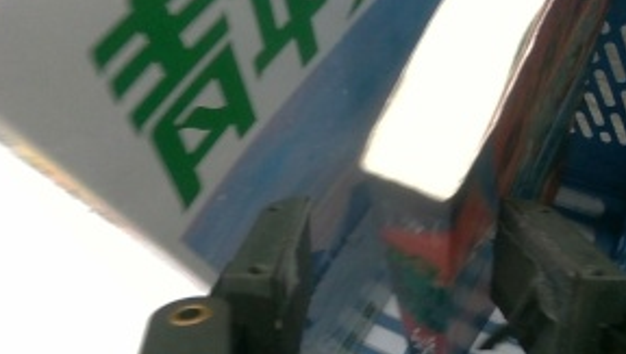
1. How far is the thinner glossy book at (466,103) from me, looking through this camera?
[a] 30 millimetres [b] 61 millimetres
b
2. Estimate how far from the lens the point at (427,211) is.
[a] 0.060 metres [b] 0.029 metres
a
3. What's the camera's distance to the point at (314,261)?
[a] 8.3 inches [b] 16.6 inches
a
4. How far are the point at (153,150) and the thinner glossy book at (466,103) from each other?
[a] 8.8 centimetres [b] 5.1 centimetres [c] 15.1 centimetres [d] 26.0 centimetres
a
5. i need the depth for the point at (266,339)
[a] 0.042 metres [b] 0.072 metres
b
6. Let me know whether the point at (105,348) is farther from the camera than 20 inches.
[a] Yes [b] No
b
